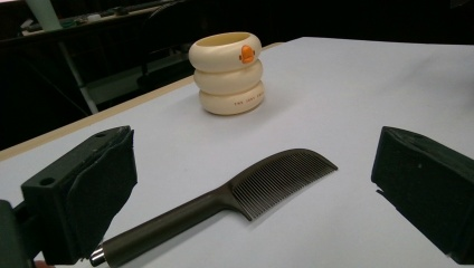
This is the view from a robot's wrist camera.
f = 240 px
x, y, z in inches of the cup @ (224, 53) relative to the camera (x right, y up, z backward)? (-0.6, 4.0, -12.0)
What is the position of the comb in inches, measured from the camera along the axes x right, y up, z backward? (1.7, -1.5, -9.1)
